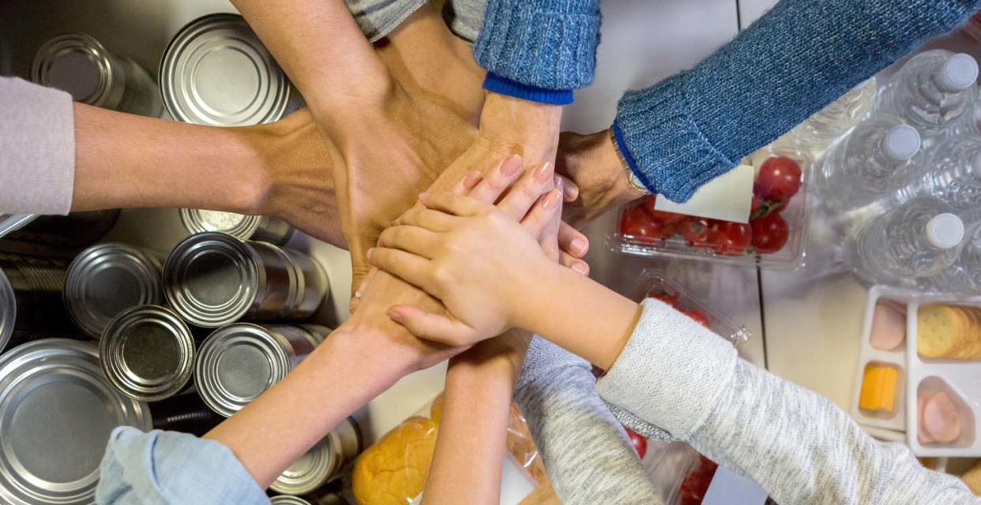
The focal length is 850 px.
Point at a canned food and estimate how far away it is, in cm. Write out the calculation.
Pixel: (240, 282)
Opposite edges: (164, 275), (327, 287)
Apparent size = √((327 - 164)² + (287 - 275)²) = 163 px
Physical size ≈ 12.3 cm
Distance from the camera = focal length × physical size / apparent size = 850 × 12.3 / 163 = 64.1 cm
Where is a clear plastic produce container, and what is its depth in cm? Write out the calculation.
Pixel: (725, 237)
Opposite edges: (607, 245), (806, 205)
Apparent size = √((806 - 607)² + (245 - 205)²) = 203 px
Physical size ≈ 17.2 cm
Distance from the camera = focal length × physical size / apparent size = 850 × 17.2 / 203 = 72.0 cm
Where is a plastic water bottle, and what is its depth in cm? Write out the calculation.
Pixel: (907, 242)
Opposite edges: (850, 262), (963, 222)
Apparent size = √((963 - 850)² + (262 - 222)²) = 120 px
Physical size ≈ 9.7 cm
Distance from the camera = focal length × physical size / apparent size = 850 × 9.7 / 120 = 68.7 cm
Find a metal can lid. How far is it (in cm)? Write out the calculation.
Pixel: (222, 75)
Opposite edges: (164, 51), (287, 103)
Apparent size = √((287 - 164)² + (103 - 51)²) = 134 px
Physical size ≈ 10.8 cm
Distance from the camera = focal length × physical size / apparent size = 850 × 10.8 / 134 = 68.5 cm
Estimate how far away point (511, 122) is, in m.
0.57
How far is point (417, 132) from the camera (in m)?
0.61
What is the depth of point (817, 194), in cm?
74.8
